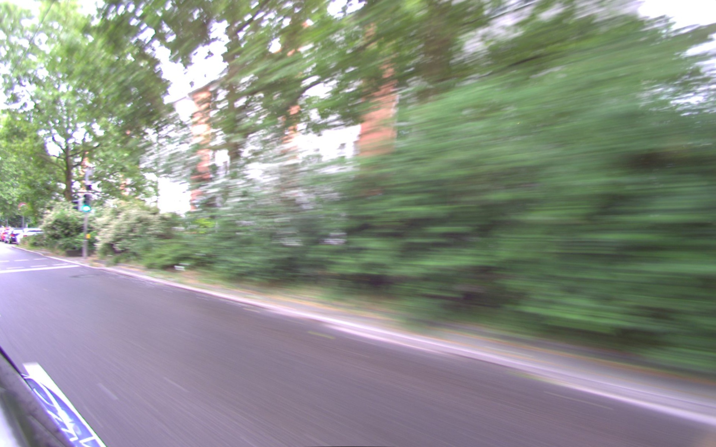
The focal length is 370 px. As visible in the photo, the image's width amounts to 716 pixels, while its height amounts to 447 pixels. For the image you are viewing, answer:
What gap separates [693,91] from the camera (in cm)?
328

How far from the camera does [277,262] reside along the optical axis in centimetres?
742

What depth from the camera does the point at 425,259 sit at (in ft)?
16.5

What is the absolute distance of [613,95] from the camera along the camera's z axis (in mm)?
3313

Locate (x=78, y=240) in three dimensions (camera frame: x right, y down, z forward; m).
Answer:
(-14.29, 0.93, 19.38)

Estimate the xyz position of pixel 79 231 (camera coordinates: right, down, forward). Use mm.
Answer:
(-15133, 492, 20653)

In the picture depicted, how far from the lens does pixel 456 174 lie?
190 inches

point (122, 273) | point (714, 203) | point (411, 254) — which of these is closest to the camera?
point (714, 203)

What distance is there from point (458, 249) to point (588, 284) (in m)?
1.62

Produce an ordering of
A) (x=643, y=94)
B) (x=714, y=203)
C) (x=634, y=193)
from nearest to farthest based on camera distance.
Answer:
(x=714, y=203) → (x=643, y=94) → (x=634, y=193)

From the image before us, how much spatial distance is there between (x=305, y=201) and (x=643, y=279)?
247 inches

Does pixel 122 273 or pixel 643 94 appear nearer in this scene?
pixel 643 94

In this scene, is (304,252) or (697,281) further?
(304,252)

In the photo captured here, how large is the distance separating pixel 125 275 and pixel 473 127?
11.5 m

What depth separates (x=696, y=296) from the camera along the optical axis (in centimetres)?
302

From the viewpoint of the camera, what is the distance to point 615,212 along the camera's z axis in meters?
3.60

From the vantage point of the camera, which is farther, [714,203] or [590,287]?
[590,287]

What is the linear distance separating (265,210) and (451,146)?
192 inches

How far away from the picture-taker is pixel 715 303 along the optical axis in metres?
3.34

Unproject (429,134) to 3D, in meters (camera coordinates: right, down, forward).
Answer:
(1.04, -1.16, 5.02)

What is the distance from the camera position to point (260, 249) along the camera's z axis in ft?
23.0

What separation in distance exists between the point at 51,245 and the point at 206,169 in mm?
18443

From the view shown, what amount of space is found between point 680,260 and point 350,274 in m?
4.94
